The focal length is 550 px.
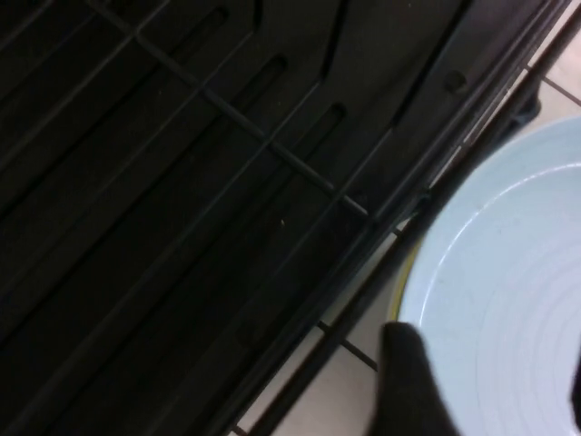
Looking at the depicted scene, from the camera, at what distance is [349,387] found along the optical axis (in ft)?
0.697
